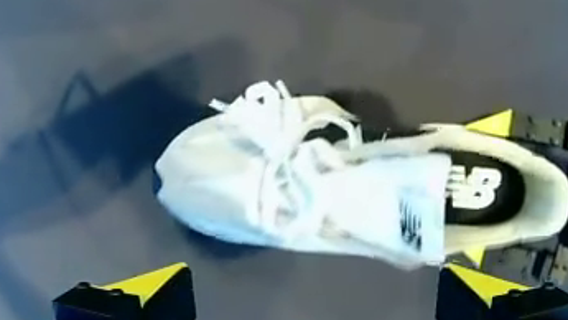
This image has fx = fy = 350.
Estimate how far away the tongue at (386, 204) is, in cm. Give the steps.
Physical span ≈ 4.8 cm
Endpoints: (386, 157), (386, 251)
Span in the image = 251 − 157 = 94 px
Depth = focal length × physical span / span in the image = 350 × 4.8 / 94 = 17.9 cm
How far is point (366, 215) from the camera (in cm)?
17.2
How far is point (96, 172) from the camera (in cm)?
28.8
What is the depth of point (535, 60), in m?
0.283
